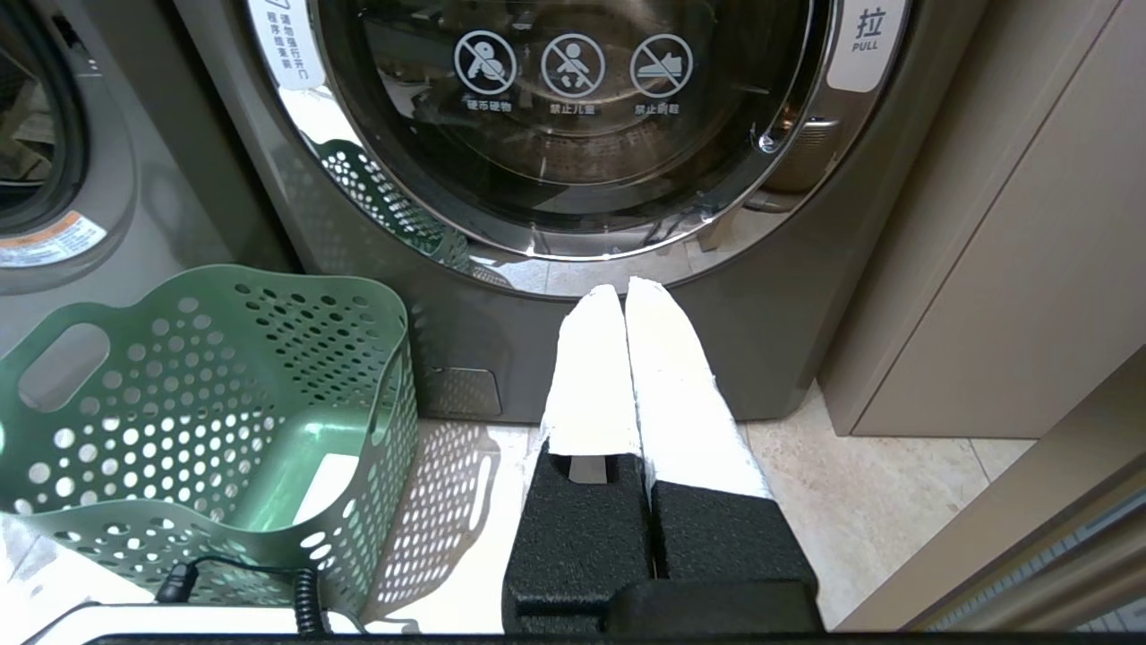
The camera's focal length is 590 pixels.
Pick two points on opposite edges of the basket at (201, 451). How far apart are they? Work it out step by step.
Real size ≈ 32.6 cm
Edges: (185, 559), (230, 265)
Apparent size = √((230 - 185)² + (559 - 265)²) = 297 px
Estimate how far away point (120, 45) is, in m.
0.51
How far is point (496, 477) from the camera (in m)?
0.83
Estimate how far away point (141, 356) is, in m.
0.65
